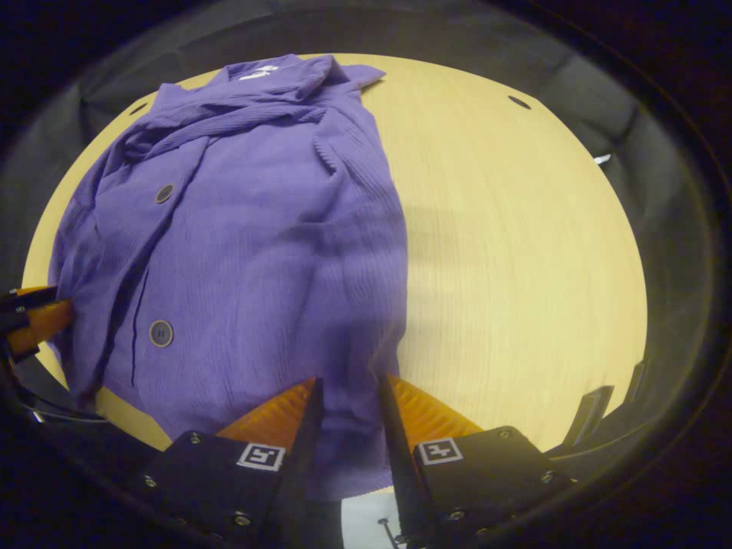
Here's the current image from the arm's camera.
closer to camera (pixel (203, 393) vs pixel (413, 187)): pixel (203, 393)
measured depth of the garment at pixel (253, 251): 14.5 cm
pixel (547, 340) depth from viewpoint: 15.3 cm
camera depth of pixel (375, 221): 15.5 cm
